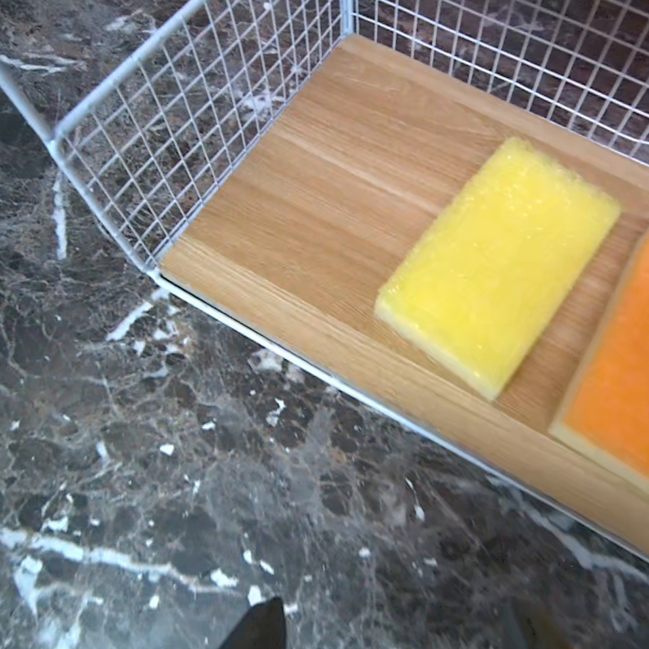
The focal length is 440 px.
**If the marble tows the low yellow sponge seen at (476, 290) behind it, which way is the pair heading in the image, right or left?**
left

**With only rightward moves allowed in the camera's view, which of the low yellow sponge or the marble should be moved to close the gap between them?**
the marble

